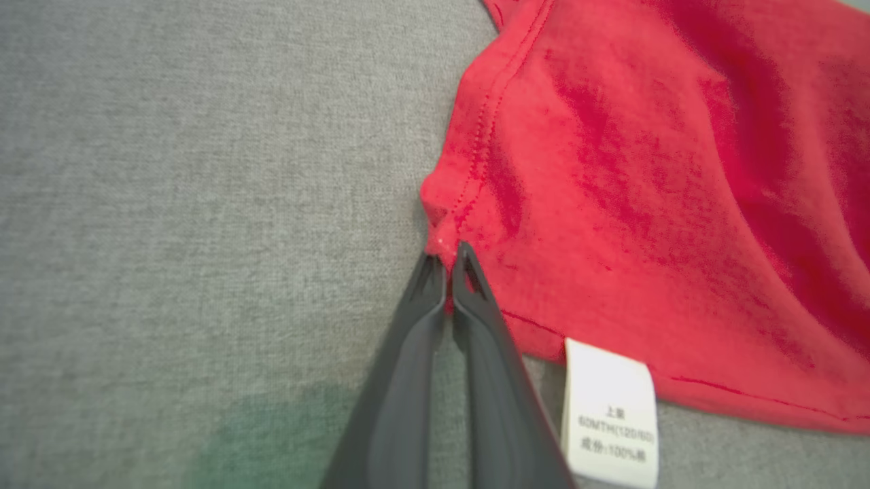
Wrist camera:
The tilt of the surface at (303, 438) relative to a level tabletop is 0 degrees.
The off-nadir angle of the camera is 29 degrees.
